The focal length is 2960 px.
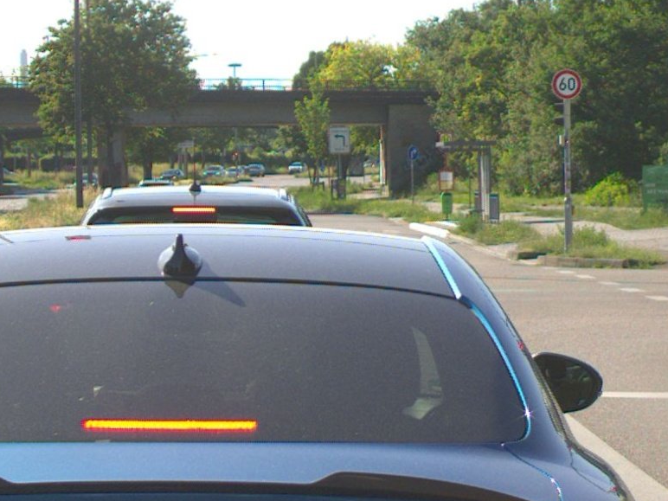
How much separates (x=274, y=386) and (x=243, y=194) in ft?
35.5

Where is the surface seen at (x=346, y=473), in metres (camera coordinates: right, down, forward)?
(0.02, 0.37, 4.90)

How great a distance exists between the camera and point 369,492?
4.77 m

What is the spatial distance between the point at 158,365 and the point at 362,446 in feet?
1.15

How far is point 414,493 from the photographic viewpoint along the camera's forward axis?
15.7ft

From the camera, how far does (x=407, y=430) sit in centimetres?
507

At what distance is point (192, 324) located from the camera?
4868 mm

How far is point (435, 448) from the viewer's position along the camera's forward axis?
4.73 meters

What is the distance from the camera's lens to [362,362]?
503 centimetres

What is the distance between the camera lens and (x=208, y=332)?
5059mm

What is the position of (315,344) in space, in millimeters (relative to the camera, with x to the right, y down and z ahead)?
(-32, 165, 5229)

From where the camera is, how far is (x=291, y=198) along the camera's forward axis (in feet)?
51.9

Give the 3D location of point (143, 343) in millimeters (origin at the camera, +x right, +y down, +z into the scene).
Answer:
(-326, 158, 5056)

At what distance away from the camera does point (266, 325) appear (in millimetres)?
5362
